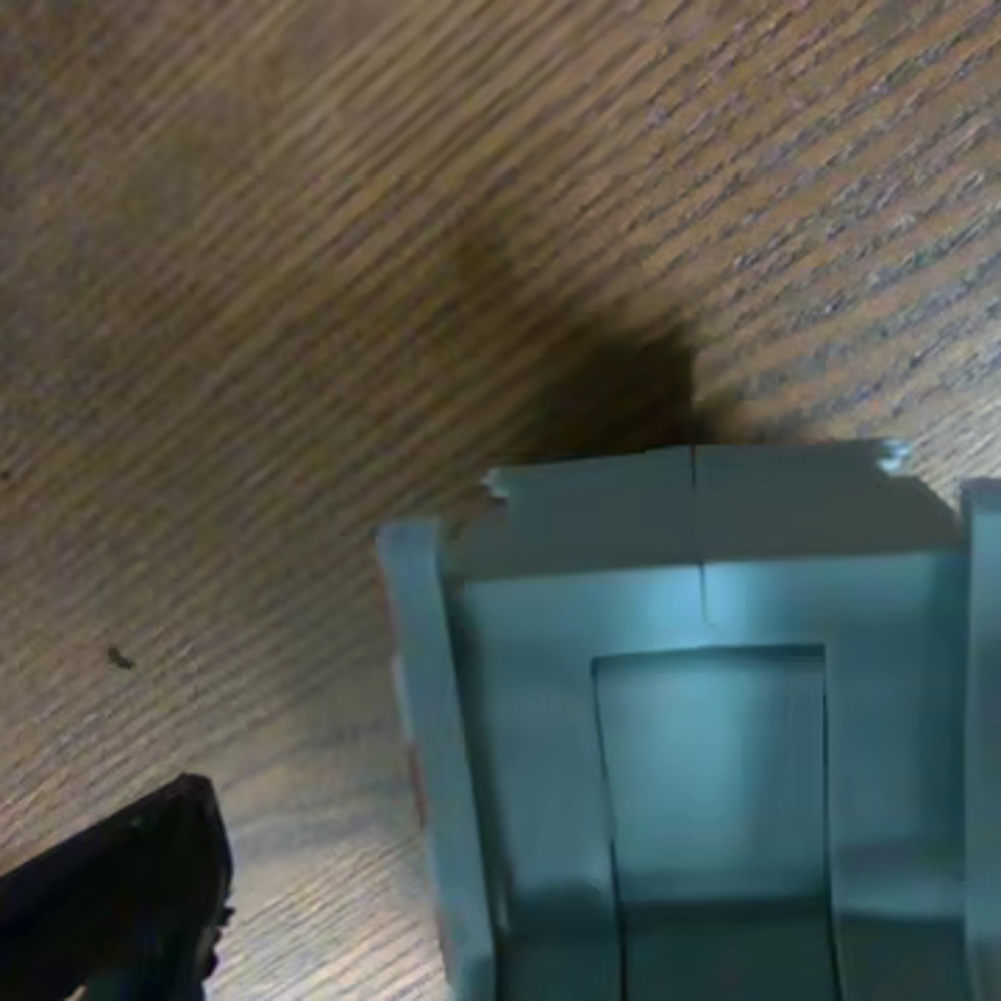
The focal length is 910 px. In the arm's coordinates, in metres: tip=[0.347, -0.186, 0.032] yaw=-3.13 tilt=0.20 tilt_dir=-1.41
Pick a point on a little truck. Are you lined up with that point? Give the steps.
Little truck: at (702, 727)
Spot straight below the gripper: (635, 828)
Error right in the picture ≈ 0.005 m
Error up in the picture ≈ 0.022 m
Picture right, in the arm's axes = (cos(yaw), sin(yaw)) = (cos(-3.13), sin(-3.13)) = (-1.000, -0.012)
Picture up, in the arm's axes = (-sin(yaw), cos(yaw)) = (0.012, -1.000)
Move = error right · picture right + error up · picture up = 0.005 · (-1.000, -0.012) + 0.022 · (0.012, -1.000) = (-0.005, -0.022) m
Goal = tip + move = (0.347, -0.186) + (-0.005, -0.022) = (0.342, -0.208) m
Distance to move = √((-0.005)² + (-0.022)²) = 0.023 m
Lined up (within 0.02 m)? 0.023 ≥ 0.02, so no
